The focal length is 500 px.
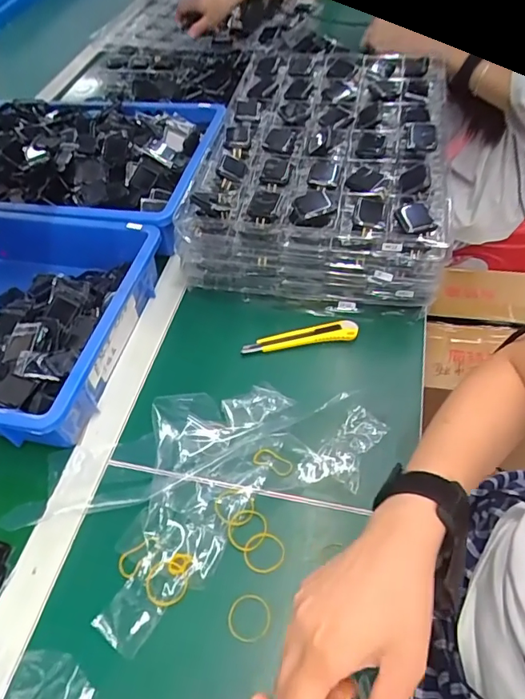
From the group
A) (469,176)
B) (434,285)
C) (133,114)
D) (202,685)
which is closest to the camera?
(202,685)

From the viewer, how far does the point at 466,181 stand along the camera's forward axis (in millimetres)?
977

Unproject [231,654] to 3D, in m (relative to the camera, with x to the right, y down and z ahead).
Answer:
(-0.024, 0.238, 0.386)

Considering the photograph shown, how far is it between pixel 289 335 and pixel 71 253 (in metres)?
0.33

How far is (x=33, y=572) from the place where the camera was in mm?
428

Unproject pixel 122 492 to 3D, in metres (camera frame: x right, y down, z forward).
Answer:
(-0.127, 0.130, 0.452)

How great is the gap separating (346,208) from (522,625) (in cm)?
43.5

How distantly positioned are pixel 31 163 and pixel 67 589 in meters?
0.56

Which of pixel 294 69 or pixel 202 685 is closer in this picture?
pixel 202 685

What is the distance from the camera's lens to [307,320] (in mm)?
607

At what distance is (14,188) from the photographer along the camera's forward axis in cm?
69.4

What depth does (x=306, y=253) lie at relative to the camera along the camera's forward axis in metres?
0.54

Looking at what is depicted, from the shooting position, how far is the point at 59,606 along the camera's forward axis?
0.41 meters

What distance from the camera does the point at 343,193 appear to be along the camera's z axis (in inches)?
22.24

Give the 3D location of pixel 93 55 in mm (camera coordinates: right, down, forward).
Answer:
(-384, -667, 1125)

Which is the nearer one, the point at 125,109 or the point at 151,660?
the point at 151,660

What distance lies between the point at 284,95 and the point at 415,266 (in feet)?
1.25

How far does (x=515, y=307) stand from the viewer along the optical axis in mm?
992

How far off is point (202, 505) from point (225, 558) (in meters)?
0.05

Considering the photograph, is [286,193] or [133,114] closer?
[286,193]

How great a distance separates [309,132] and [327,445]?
1.408 ft

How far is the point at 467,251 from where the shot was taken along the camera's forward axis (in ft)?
3.65

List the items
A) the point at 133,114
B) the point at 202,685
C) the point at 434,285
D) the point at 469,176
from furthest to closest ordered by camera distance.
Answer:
the point at 469,176 → the point at 133,114 → the point at 434,285 → the point at 202,685
